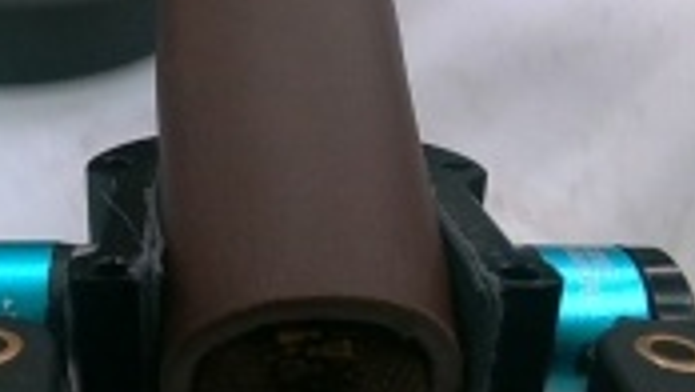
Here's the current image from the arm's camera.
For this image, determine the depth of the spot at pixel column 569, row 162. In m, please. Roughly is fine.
0.27 m.
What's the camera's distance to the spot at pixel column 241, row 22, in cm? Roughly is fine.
9 cm.
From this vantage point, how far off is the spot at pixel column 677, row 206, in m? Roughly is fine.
0.27 m.
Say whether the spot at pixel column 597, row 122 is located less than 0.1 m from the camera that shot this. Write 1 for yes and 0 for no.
0
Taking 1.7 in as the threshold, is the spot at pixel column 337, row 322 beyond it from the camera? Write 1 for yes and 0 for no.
1
